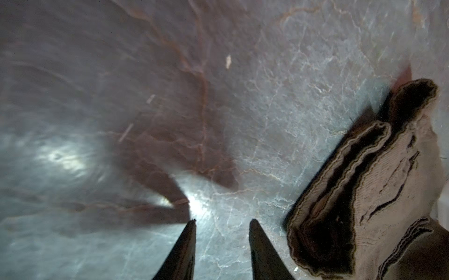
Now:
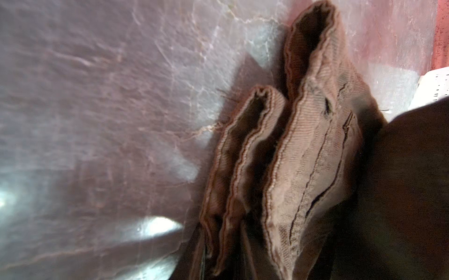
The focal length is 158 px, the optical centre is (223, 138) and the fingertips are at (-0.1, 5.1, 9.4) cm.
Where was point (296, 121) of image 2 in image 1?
[396, 143]
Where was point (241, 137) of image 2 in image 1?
[360, 147]
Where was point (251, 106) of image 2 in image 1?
[370, 131]
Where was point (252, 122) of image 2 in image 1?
[370, 140]
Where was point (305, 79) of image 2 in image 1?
[408, 122]
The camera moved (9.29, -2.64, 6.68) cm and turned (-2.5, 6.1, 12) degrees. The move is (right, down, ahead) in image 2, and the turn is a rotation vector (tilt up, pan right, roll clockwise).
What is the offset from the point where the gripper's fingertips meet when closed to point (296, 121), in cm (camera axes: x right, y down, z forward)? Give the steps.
Same point in image 1: (396, 143)
Lens distortion: small
Without the rotation = (396, 143) rotated by (2.5, -6.1, -12) degrees = (360, 105)
Disparity in x = 360 - 296 = 64 px
Pixels from centre = 360 - 223 = 137 px
Depth = (focal length * move right - pixels from centre * move ahead) / disparity = (158 * 9.29 - 137 * 6.68) / 64 = (1467.82 - 915.16) / 64 = 552.66 / 64 = 8.6 cm
Right of the camera = (x - centre x) * depth / focal length = (296 - 223) * 8.6 / 158 = 4.0 cm
Down from the camera = (y - centre y) * depth / focal length = (121 - 138) * 8.6 / 158 = -0.9 cm
Offset = (right, down, depth) - fingertips = (4.0, -0.9, 8.6) - (-0.1, 5.1, 9.4) = (4.1, -6.0, -0.8) cm
Would the fingertips close on that exact spot? no
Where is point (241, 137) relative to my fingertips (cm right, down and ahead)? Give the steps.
Same point in image 1: (360, 147)
Lens distortion: small
Without the rotation = (360, 147) rotated by (2.5, -6.1, -12) degrees = (332, 115)
Disparity in x = 332 - 241 = 91 px
Pixels from centre = 332 - 223 = 109 px
Depth = (focal length * move right - pixels from centre * move ahead) / disparity = (158 * 9.29 - 109 * 6.68) / 91 = (1467.82 - 728.12) / 91 = 739.7 / 91 = 8.1 cm
Right of the camera = (x - centre x) * depth / focal length = (241 - 223) * 8.1 / 158 = 0.9 cm
Down from the camera = (y - centre y) * depth / focal length = (137 - 138) * 8.1 / 158 = -0.1 cm
Offset = (right, down, depth) - fingertips = (0.9, -0.1, 8.1) - (-0.1, 5.1, 9.4) = (1.0, -5.2, -1.3) cm
Would the fingertips close on that exact spot? no
